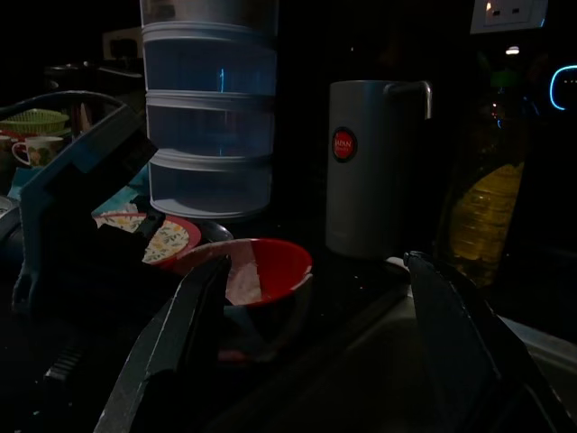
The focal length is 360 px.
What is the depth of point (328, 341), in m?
0.37
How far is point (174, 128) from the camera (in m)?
0.60
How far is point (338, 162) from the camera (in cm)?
49.5
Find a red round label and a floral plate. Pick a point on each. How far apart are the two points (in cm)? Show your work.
Red round label: pixel (343, 139), depth ≈ 48.2 cm
Floral plate: pixel (178, 234), depth ≈ 53.2 cm
Gap across the image ≈ 26.7 cm
Depth gap = 53.2 - 48.2 = 5.0 cm
Straight-line distance = sqrt(gap across the image^2 + depth gap^2) = sqrt(26.7^2 + 5.0^2) = 27.2 cm
